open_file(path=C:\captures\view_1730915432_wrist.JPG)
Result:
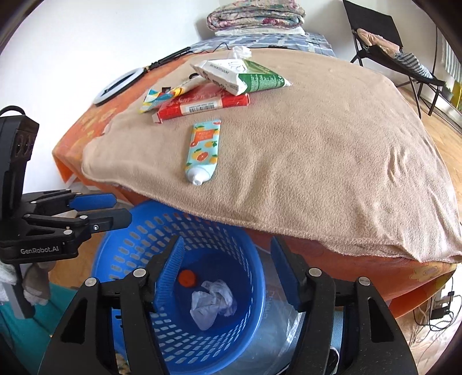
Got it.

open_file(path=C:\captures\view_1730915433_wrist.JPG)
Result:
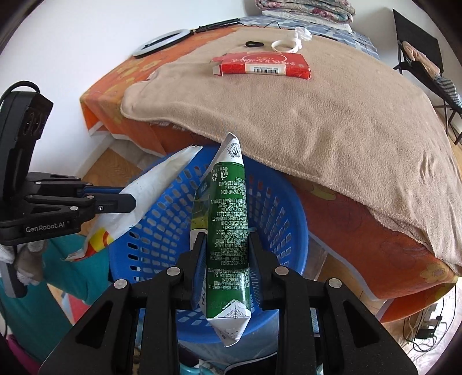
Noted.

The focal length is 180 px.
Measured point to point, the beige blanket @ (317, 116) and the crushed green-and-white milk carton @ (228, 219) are 0.157 m apart.
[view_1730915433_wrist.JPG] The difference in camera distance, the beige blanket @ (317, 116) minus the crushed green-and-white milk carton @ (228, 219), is 0.060 m.
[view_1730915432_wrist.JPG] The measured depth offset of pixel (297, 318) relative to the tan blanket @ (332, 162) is 0.143 m.
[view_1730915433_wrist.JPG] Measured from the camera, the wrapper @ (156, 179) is 0.168 m away.
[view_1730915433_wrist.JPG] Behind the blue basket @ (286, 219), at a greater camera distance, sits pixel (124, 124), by 0.151 m.
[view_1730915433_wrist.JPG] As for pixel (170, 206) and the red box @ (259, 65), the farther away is pixel (170, 206).
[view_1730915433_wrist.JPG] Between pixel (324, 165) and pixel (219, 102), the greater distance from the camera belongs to pixel (219, 102).
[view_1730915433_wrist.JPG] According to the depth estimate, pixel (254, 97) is 0.196 m from the camera.
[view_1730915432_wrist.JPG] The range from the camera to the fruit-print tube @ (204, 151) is 0.182 m.
